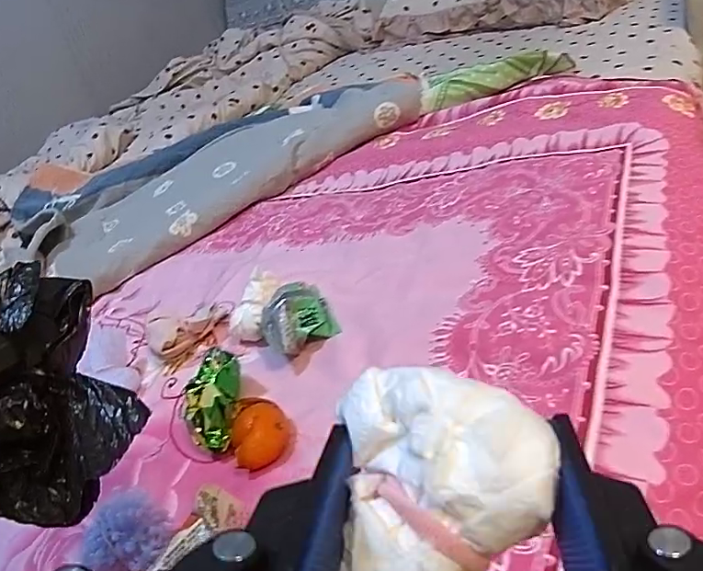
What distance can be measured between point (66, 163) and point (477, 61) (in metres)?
1.113

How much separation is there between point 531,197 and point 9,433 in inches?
19.43

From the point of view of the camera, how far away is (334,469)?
10.1 cm

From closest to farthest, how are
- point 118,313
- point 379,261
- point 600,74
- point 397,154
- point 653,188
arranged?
point 653,188
point 379,261
point 118,313
point 397,154
point 600,74

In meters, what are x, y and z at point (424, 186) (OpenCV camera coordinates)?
(0.087, -0.121, 0.678)

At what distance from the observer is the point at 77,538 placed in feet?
1.259

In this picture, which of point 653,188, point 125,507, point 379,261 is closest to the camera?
point 125,507

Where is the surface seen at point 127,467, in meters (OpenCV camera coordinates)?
(-0.199, 0.153, 0.445)

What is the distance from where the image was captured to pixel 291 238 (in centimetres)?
69.8

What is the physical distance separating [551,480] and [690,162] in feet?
1.749

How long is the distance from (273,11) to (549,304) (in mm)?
2335

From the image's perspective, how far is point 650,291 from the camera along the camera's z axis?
37.4 centimetres

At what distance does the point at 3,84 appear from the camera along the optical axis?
170.1 cm

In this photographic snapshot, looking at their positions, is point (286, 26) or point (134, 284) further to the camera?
point (286, 26)

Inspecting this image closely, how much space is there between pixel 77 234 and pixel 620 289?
88.1 cm

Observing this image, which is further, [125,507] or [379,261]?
[379,261]

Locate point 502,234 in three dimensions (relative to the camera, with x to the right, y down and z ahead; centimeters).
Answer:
(13.8, -4.7, 50.5)

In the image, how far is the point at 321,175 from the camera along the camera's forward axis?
0.862 metres

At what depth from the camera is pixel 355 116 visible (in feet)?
2.933

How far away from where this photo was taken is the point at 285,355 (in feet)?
1.661

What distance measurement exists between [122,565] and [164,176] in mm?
860

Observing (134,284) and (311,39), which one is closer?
(134,284)

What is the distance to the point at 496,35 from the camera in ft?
4.903
